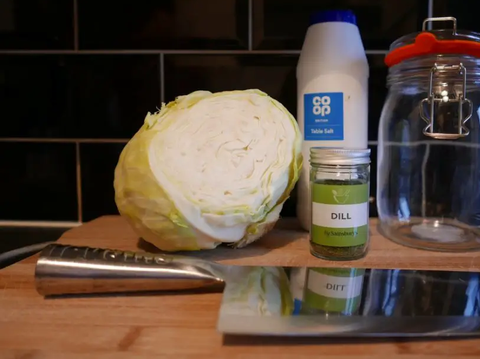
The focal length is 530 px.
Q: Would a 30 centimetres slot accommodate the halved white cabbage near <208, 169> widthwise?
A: yes
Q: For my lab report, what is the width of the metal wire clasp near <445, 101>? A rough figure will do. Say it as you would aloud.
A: five centimetres
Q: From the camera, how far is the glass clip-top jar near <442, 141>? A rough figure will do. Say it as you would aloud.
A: fifty-eight centimetres
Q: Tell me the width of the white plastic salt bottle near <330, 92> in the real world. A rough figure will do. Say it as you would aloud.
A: seven centimetres
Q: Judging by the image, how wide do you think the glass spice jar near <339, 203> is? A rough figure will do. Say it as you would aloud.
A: five centimetres
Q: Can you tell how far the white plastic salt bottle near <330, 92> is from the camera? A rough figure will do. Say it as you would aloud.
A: fifty-one centimetres
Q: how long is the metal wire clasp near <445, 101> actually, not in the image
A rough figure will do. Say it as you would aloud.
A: seven centimetres
